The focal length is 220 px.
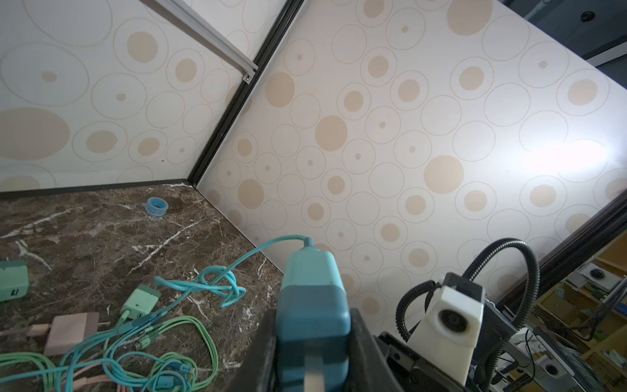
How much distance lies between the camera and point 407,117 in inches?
25.53

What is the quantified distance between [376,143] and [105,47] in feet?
2.13

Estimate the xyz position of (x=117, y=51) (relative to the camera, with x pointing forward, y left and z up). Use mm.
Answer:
(418, 369, 258)

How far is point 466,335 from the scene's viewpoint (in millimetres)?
173

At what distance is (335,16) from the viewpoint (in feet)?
2.17

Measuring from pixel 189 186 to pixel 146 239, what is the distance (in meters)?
0.29

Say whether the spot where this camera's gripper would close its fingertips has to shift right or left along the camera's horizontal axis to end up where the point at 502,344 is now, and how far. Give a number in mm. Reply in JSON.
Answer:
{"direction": "right", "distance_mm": 208}

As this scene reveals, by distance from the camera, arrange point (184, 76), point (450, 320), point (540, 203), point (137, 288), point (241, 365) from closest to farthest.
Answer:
point (241, 365) < point (450, 320) < point (137, 288) < point (184, 76) < point (540, 203)

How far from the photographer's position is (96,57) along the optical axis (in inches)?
15.73

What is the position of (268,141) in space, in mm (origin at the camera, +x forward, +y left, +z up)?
(761, 146, 178)

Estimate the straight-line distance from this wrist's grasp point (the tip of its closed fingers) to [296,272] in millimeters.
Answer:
20

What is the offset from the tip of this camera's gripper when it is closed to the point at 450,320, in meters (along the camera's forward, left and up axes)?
(0.087, -0.117, -0.045)

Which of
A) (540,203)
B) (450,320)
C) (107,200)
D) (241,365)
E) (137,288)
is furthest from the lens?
(540,203)

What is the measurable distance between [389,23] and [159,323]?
0.87 m

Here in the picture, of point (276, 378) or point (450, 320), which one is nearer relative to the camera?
point (276, 378)

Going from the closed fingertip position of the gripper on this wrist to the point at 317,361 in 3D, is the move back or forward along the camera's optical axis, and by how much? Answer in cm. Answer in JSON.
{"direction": "back", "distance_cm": 2.1}

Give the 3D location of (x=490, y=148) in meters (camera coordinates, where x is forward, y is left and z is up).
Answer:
(0.609, -0.500, 0.125)

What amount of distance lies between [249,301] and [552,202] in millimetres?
841

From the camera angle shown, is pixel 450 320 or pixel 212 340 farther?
pixel 212 340

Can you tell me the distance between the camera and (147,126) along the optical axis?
0.57m

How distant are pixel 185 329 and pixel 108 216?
293mm

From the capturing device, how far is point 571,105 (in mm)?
556

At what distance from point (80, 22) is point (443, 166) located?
0.84m

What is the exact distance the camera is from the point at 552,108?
0.57 m

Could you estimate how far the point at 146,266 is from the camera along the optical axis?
0.45 meters

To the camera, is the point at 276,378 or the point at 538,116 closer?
the point at 276,378

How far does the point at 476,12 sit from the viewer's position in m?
0.58
